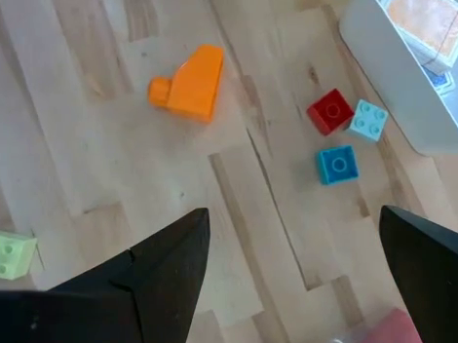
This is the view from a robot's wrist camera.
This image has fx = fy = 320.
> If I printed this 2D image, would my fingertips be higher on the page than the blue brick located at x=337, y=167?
No.
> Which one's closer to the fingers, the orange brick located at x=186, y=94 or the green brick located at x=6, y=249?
Looks like the orange brick.
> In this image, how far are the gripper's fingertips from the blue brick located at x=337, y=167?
Around 20.0 centimetres to the blue brick located at x=337, y=167.
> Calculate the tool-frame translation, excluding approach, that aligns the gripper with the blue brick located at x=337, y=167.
In gripper coordinates, pointing the fingers straight at the blue brick located at x=337, y=167 calls for a shift of 5.1 centimetres right and 4.7 centimetres down.
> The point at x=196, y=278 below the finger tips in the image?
Yes.
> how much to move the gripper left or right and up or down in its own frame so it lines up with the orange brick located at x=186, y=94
The alignment correction needed for the orange brick located at x=186, y=94 in gripper coordinates is 8.5 centimetres left and 2.1 centimetres up.
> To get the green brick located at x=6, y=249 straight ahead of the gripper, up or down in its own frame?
To aim directly at the green brick located at x=6, y=249, the end effector must shift, in its own frame, down.
